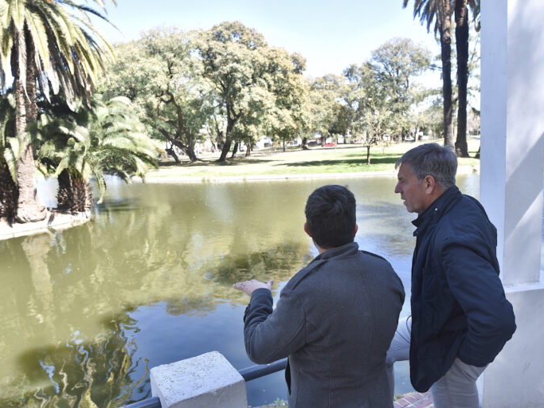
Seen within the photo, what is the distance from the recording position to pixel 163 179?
29.5 meters

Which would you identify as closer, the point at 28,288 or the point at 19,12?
the point at 28,288

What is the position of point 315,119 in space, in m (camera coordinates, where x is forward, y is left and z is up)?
(53.16, -5.45, 10.49)

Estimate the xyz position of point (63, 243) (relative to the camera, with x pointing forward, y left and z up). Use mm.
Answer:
(12222, 6099, -1152)

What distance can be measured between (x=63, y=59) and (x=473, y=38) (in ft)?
134

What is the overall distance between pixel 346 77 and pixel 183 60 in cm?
3336

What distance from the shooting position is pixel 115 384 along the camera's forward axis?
5.10 metres

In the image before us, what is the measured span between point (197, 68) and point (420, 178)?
36.6m

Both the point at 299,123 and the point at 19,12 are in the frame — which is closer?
the point at 19,12

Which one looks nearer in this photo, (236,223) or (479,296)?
(479,296)

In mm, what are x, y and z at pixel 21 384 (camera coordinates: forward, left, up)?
(5179, 3106, -2241)

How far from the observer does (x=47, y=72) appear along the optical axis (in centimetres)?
1301

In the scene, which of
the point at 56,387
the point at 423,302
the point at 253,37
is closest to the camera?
the point at 423,302

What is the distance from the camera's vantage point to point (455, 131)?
229ft

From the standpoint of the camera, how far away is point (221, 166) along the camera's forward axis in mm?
37253

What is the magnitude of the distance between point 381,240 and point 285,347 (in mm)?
10054

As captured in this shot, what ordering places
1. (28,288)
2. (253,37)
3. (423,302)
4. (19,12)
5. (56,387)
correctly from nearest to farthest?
(423,302) < (56,387) < (28,288) < (19,12) < (253,37)

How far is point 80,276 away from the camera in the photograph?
915 cm

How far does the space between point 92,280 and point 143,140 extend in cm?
893

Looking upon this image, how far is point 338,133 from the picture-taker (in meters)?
69.5

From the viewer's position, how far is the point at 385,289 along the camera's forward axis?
165cm

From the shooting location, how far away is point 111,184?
2961 cm

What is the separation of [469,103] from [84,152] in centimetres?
4521
